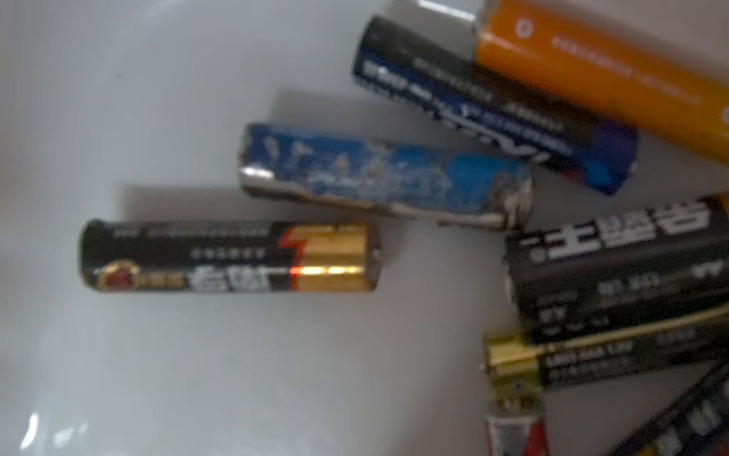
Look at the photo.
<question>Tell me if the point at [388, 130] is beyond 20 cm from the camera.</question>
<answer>nope</answer>
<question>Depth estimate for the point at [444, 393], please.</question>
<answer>around 10.0 cm</answer>
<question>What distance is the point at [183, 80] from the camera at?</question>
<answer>around 9.7 cm</answer>
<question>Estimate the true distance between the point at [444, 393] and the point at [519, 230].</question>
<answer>around 3.0 cm</answer>
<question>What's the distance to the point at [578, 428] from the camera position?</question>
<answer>around 9.5 cm</answer>
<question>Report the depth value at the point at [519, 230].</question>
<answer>around 9.0 cm</answer>
